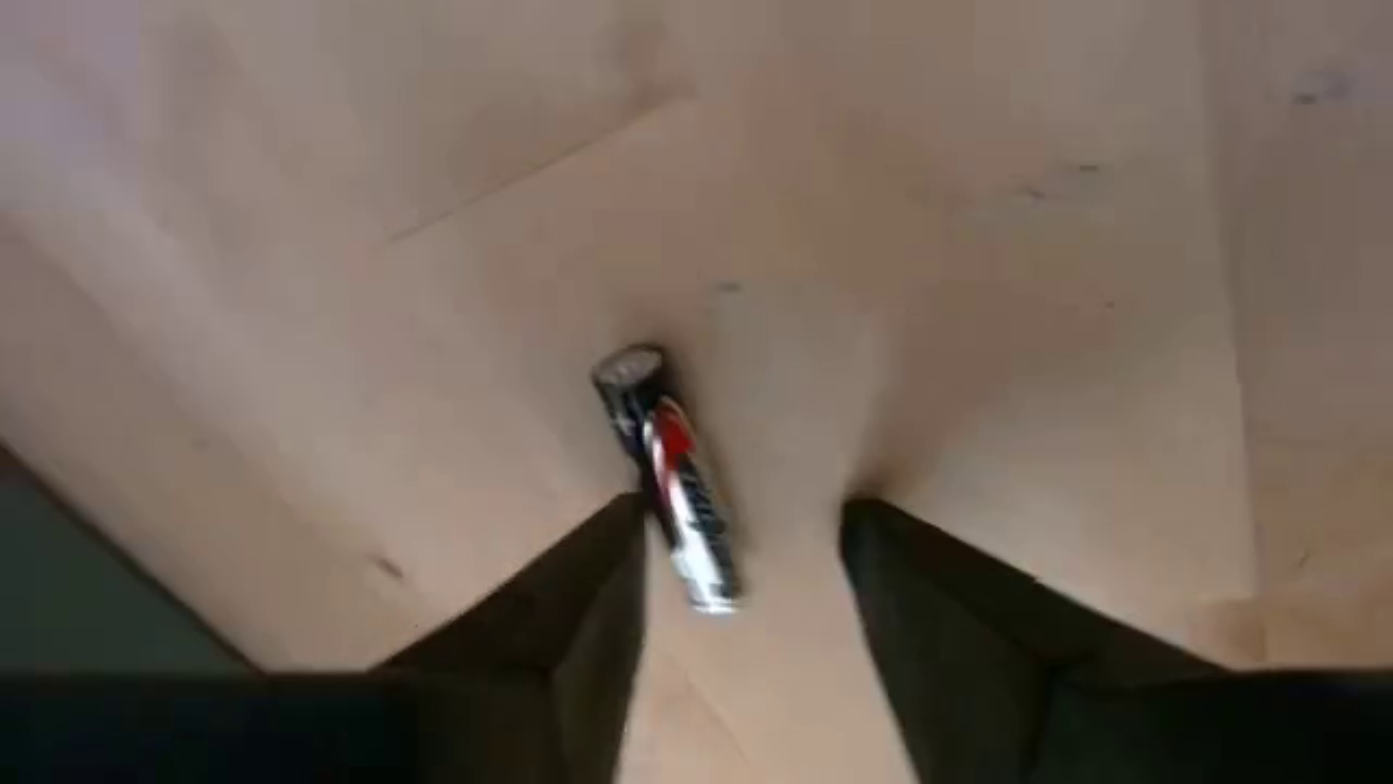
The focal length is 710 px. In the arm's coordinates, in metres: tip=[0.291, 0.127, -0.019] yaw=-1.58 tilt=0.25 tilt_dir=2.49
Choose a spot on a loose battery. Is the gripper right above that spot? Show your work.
Loose battery: pixel (669, 478)
Spot straight below the gripper: (767, 521)
Gap right in the image ≈ -0.011 m
Gap up in the image ≈ 0.023 m
Image right, in the arm's axes = (cos(yaw), sin(yaw)) = (cos(-1.58), sin(-1.58)) = (-0.009, -1.000)
Image up, in the arm's axes = (-sin(yaw), cos(yaw)) = (1.000, -0.009)
Move = gap right · image right + gap up · image up = -0.011 · (-0.009, -1.000) + 0.023 · (1.000, -0.009) = (0.023, 0.011) m
Target = tip + move = (0.291, 0.127) + (0.023, 0.011) = (0.314, 0.138) m
Length of the move = √(0.023² + 0.011²) = 0.025 m
Lined up (within 0.02 m)? 0.025 ≥ 0.02, so no
